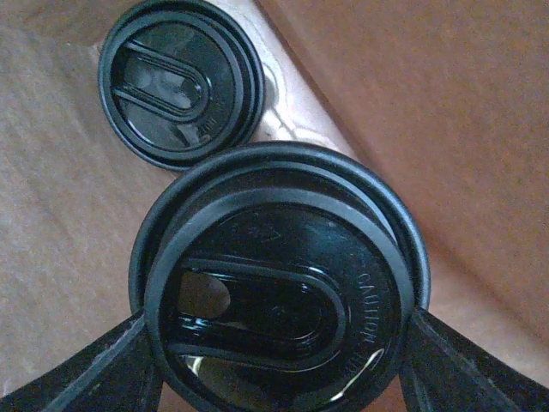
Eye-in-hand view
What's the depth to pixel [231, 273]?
8.7cm.
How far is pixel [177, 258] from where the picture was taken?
8.2cm.
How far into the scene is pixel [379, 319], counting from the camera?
9.0cm.
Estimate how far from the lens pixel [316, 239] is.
8.6cm.
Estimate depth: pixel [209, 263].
8.5cm.
